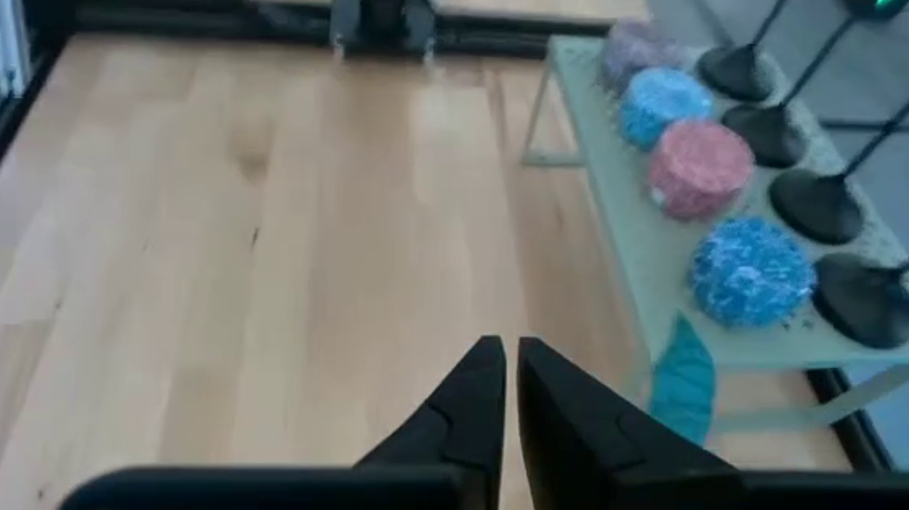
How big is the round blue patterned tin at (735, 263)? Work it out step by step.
True span ≈ 5.9 cm
Edges: (706, 237), (790, 313)
Span in pixels = √((790 - 706)² + (313 - 237)²) = 113 px
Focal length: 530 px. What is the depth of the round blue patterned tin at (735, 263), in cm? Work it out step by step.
Depth = focal length × true span / span in pixels = 530 × 5.9 / 113 = 27.7 cm
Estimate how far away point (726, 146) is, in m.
0.34
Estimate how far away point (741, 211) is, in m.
0.37
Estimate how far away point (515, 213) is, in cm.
52.5
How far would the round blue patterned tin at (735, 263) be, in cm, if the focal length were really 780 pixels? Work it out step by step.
Depth = focal length × true span / span in pixels = 780 × 5.9 / 113 = 40.7 cm
